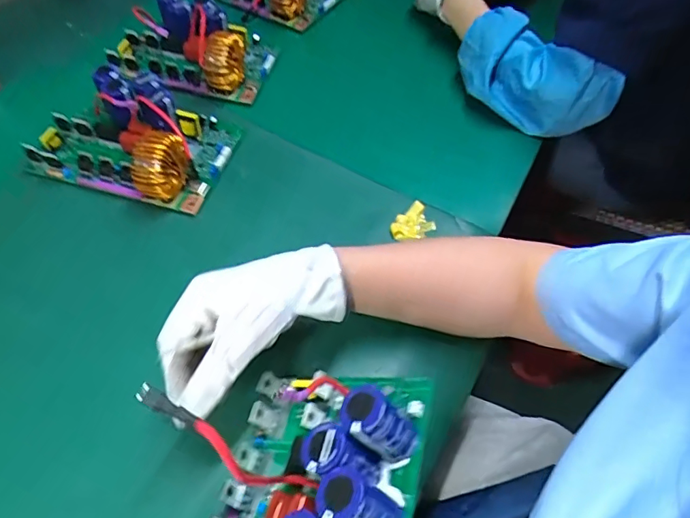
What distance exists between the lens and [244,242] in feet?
1.71

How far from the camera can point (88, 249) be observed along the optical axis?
1.715 ft

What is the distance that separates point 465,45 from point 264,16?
0.30m

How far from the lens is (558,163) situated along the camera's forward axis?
2.626 ft

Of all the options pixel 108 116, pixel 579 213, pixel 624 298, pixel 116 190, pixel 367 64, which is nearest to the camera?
pixel 624 298

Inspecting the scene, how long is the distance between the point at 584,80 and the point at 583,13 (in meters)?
0.11

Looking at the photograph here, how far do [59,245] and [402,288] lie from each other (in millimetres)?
368

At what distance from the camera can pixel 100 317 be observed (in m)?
0.52

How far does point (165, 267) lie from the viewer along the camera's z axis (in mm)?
520

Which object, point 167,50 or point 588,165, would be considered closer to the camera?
point 167,50

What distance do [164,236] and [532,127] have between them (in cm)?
45.5

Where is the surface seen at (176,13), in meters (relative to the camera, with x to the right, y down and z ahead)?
(-0.216, -0.314, 0.625)

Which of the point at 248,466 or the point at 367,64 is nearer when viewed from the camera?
the point at 248,466

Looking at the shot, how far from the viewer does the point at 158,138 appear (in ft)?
1.55

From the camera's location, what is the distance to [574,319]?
14.56 inches

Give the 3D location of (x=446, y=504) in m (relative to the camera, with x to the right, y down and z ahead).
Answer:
(0.102, 0.244, 0.501)

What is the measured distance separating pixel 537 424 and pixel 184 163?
0.49 metres

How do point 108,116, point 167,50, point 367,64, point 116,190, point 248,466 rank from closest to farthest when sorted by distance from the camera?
point 248,466, point 116,190, point 108,116, point 167,50, point 367,64

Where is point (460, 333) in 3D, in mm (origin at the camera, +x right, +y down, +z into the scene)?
(103, 66, 440)

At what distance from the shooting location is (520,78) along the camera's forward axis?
584 mm

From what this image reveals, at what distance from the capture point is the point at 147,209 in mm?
516

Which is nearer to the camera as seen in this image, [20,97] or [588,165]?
[20,97]

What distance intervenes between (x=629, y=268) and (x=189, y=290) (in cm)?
30.0
